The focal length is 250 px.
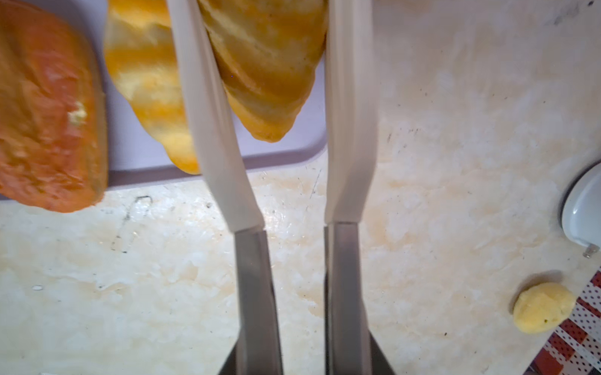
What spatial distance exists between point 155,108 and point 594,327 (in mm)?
563

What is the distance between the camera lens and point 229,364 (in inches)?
2.42

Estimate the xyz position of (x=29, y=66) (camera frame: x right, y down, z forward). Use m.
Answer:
(-0.148, -0.062, 0.138)

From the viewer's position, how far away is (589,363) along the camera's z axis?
1.124ft

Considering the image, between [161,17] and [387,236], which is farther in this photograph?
[387,236]

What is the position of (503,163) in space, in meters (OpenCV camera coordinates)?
(0.184, -0.020, 0.228)

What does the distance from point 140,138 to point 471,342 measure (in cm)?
41.1

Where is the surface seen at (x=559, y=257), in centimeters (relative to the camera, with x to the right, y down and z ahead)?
(28.7, 7.3, 28.0)

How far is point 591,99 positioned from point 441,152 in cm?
13.8

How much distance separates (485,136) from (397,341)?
228 mm

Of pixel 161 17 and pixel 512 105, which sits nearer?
pixel 161 17

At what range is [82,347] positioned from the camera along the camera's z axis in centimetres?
24.3

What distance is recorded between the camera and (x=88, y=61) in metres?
0.152

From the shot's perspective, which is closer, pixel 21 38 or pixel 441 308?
pixel 21 38

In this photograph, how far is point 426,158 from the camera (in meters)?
0.217

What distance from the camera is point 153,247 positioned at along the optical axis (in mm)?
215

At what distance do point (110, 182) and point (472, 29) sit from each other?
0.285 metres

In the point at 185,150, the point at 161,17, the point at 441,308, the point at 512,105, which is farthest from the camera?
the point at 441,308

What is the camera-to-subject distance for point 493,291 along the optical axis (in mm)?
286

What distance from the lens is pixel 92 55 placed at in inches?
6.11

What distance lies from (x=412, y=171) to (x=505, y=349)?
287 millimetres

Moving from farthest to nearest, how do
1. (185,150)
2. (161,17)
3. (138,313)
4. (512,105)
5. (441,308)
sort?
(441,308) > (138,313) > (512,105) > (185,150) > (161,17)

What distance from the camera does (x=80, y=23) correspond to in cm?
15.7
